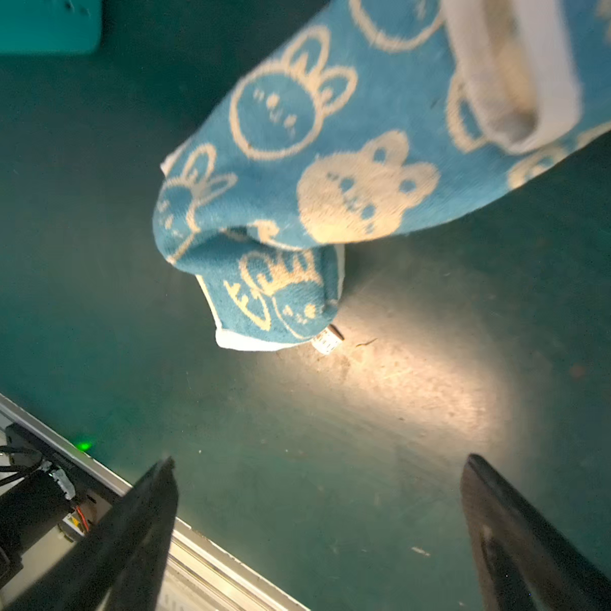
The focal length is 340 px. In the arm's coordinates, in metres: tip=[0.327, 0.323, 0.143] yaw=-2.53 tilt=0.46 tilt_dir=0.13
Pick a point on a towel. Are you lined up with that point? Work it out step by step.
Towel: at (415, 105)
Where the gripper would land: (392, 322)
Error right in the picture ≈ 0.013 m
Error up in the picture ≈ 0.101 m
Picture right, in the arm's axes = (cos(yaw), sin(yaw)) = (cos(-2.53), sin(-2.53)) = (-0.819, -0.574)
Picture up, in the arm's axes = (-sin(yaw), cos(yaw)) = (0.574, -0.819)
Move = error right × picture right + error up × picture up = 0.013 × (-0.819, -0.574) + 0.101 × (0.574, -0.819) = (0.047, -0.090) m
Goal = tip + move = (0.327, 0.323) + (0.047, -0.090) = (0.374, 0.233) m
Length of the move = √(0.047² + (-0.090)²) = 0.102 m
Lined up (within 0.02 m)? 0.102 ≥ 0.02, so no
